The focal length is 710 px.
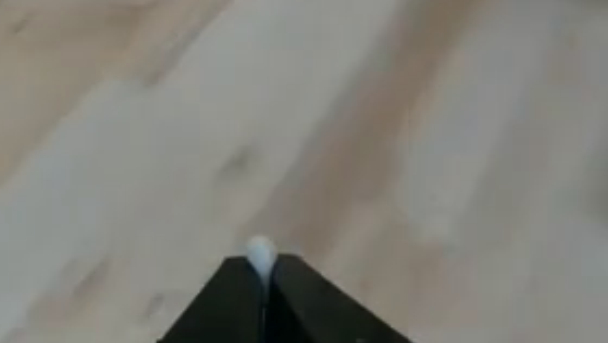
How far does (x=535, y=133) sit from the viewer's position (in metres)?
0.402

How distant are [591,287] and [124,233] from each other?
0.232 m

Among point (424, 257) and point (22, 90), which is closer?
point (22, 90)

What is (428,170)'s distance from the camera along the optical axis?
1.188ft

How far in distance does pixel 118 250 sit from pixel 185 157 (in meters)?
0.054

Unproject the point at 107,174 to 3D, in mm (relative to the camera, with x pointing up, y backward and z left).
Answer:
(-1, -293, 84)

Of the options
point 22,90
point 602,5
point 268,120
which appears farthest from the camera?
point 602,5

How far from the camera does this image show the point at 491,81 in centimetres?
40.8

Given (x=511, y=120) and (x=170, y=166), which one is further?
(x=511, y=120)

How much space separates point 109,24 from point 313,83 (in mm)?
105

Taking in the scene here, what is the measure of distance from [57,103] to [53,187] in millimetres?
41

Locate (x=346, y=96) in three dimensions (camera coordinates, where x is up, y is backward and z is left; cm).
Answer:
(3.8, -36.3, -2.0)

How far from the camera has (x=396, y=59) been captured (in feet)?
1.271

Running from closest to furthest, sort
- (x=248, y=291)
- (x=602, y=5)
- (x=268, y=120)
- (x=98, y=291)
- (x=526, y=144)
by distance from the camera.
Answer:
(x=248, y=291)
(x=98, y=291)
(x=268, y=120)
(x=526, y=144)
(x=602, y=5)

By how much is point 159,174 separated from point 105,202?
2.8 centimetres

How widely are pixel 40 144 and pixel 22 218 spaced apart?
0.035 m

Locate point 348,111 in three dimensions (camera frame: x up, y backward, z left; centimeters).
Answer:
(3.0, -35.9, -2.1)

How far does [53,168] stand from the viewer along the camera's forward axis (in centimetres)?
28.4

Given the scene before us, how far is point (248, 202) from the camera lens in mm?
313

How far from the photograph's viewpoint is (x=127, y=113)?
1.015 feet

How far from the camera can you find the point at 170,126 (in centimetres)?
31.5

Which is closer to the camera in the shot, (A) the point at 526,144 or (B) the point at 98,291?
(B) the point at 98,291

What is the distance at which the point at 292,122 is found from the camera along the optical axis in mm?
342
